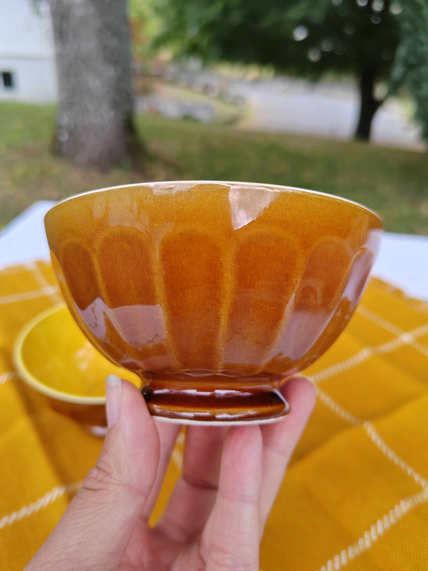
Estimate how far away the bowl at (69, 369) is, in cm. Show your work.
Opposite edges: (15, 339), (106, 429)
Physical size ≈ 11.1 cm
Size in the image = √((106 − 15)² + (429 − 339)²) = 128 px
Focal length ≈ 440 px
Depth = focal length × physical size / size in the image = 440 × 11.1 / 128 = 38.2 cm
